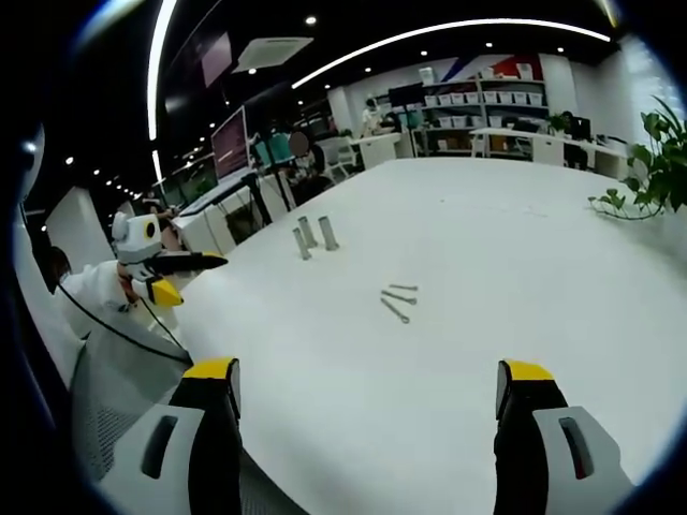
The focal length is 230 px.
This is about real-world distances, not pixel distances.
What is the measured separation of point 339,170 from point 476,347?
2601mm

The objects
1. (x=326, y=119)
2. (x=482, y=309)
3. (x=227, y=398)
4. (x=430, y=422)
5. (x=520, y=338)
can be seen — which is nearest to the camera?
(x=227, y=398)

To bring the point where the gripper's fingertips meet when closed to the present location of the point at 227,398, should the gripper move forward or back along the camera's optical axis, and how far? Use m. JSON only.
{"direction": "back", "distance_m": 0.059}

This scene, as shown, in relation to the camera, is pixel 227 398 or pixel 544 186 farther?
pixel 544 186

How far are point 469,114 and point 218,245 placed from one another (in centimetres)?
501.2

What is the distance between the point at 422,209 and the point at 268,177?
6.121ft

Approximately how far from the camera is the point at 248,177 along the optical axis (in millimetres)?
654

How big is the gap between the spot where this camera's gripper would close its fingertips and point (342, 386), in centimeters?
9.5

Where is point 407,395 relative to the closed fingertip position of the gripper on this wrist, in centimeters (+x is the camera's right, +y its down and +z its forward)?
(4.0, 5.6, 5.0)

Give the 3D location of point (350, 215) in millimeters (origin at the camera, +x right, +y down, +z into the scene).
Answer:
(-17, -122, 568)

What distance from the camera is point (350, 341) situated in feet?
0.805

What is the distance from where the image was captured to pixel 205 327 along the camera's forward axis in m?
0.323

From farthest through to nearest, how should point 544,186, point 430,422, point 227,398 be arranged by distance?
1. point 544,186
2. point 430,422
3. point 227,398

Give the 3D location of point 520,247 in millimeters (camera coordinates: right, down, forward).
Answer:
(260, -26, 297)

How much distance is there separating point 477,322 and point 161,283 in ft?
1.107

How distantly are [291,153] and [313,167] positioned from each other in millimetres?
558

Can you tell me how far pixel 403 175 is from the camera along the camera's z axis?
0.793 metres

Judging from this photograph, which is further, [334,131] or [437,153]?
[334,131]

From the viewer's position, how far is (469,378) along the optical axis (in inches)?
6.70

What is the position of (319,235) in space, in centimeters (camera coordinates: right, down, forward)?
(-8.6, -6.3, 50.9)

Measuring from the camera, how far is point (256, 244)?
0.575 metres

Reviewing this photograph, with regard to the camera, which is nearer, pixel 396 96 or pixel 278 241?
pixel 278 241

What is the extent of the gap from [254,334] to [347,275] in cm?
16.6

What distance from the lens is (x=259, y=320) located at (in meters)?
0.311

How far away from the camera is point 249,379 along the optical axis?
0.223 meters

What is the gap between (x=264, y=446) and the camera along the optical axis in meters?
0.150

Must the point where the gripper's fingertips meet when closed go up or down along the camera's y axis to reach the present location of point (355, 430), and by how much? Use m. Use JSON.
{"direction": "down", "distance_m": 0.081}
